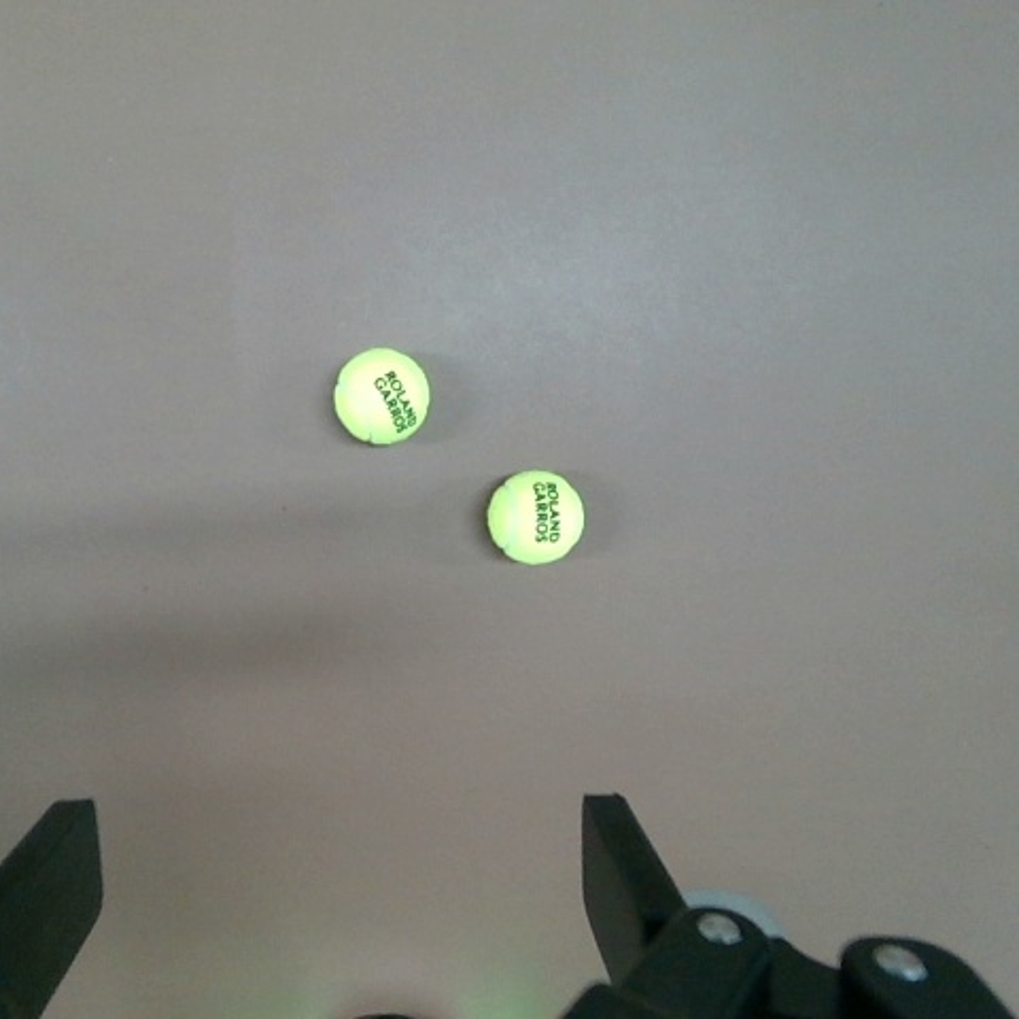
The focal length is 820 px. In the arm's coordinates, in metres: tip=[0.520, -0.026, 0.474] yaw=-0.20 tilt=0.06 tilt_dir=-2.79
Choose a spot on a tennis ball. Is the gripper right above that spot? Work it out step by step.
Tennis ball: at (383, 387)
Spot straight below the gripper: (404, 499)
Error right in the picture ≈ -0.011 m
Error up in the picture ≈ 0.086 m
Picture right, in the arm's axes = (cos(yaw), sin(yaw)) = (cos(-0.20), sin(-0.20)) = (0.980, -0.199)
Picture up, in the arm's axes = (-sin(yaw), cos(yaw)) = (0.199, 0.980)
Move = error right * picture right + error up * picture up = -0.011 * (0.980, -0.199) + 0.086 * (0.199, 0.980) = (0.006, 0.086) m
Target = tip + move = (0.520, -0.026) + (0.006, 0.086) = (0.526, 0.060) m
Distance to move = sqrt(0.006^2 + 0.086^2) = 0.086 m
Lined up (within 0.02 m)? 0.086 >= 0.02, so no
